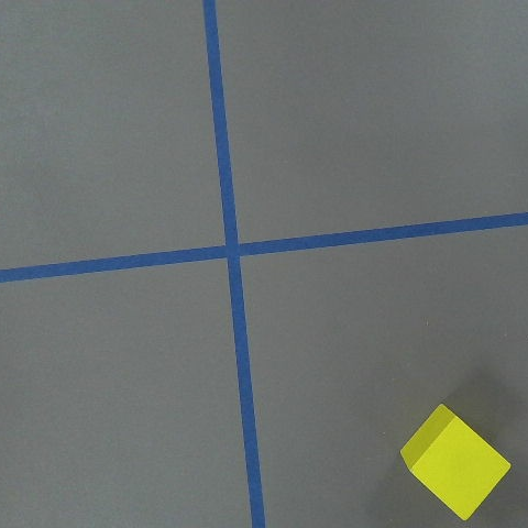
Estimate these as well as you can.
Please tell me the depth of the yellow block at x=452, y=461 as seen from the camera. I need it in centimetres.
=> ~35 centimetres
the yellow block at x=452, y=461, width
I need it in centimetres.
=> ~7 centimetres
